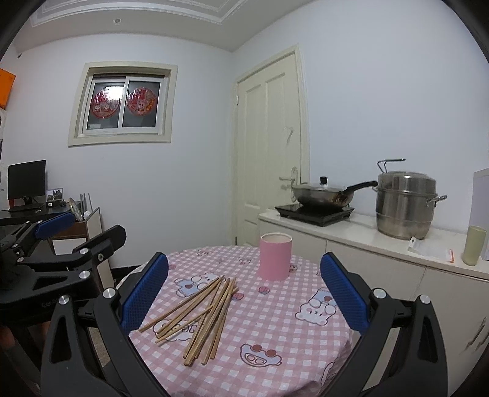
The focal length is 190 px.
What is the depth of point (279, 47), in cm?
127.3
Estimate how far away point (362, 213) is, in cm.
91.6
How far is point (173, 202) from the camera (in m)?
1.720
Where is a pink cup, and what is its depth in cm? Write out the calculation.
Location: (275, 245)
Opposite edges: (259, 255), (290, 258)
Apparent size = √((290 - 259)² + (258 - 255)²) = 31 px
Real size ≈ 7.6 cm
Depth = focal length · real size / apparent size = 190 · 7.6 / 31 = 46.6 cm
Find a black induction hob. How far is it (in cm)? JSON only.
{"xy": [321, 216], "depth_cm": 70.0}
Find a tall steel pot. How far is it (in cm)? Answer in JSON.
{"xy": [401, 194], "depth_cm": 48.3}
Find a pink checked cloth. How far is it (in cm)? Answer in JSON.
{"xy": [286, 333], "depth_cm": 26.1}
